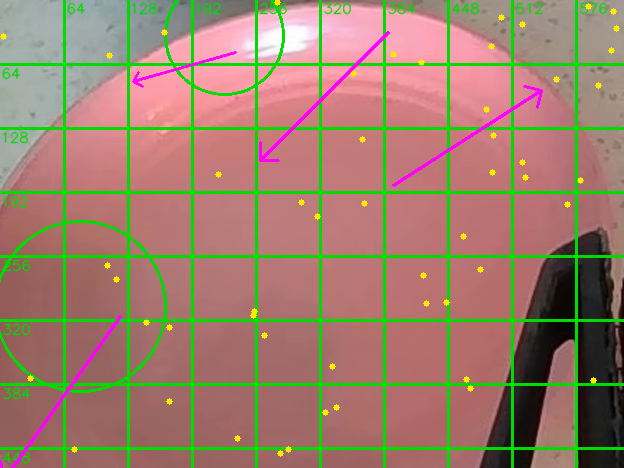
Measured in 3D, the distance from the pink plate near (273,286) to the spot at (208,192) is 4.5 cm.
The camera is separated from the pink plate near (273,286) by 31.6 cm.
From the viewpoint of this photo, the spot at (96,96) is 34.9 cm away.
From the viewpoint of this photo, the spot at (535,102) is 29.7 cm away.
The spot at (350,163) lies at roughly 33.2 cm from the camera.
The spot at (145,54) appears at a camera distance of 35.6 cm.
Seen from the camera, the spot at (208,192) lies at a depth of 34.0 cm.
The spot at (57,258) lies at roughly 32.6 cm from the camera.
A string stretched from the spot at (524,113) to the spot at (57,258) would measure 16.1 cm.
